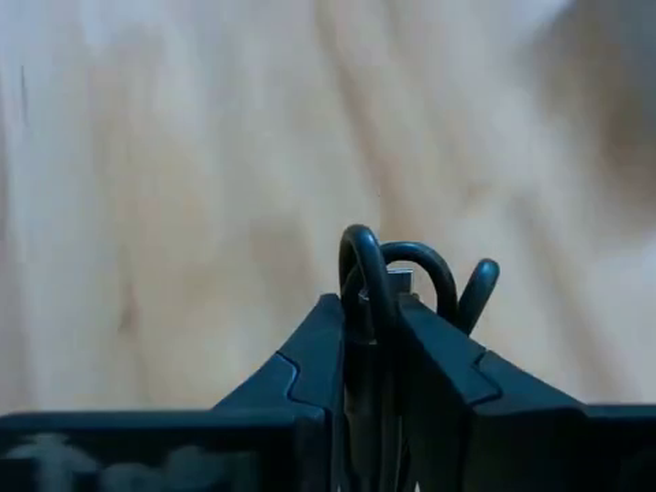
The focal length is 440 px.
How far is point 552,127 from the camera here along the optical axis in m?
0.245

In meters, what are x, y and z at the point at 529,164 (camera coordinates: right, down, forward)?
(0.109, -0.044, 0.238)

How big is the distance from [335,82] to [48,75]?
15.3cm

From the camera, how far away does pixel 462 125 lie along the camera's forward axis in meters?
0.242

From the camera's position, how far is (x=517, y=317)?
0.214m

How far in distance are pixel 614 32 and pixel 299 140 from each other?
0.208m

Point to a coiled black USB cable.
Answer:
(380, 274)

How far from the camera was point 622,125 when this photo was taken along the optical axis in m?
0.249

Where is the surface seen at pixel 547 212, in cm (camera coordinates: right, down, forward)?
(11.5, -1.8, 23.0)

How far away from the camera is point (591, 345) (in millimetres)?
213

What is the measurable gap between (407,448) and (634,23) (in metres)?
0.304

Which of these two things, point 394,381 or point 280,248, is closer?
point 394,381

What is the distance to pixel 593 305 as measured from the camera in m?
0.218

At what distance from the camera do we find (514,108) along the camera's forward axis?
0.810 ft

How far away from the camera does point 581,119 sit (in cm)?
24.8

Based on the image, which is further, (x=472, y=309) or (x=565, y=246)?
(x=565, y=246)

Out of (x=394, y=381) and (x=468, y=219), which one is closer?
(x=394, y=381)

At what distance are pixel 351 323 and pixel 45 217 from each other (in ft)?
0.607
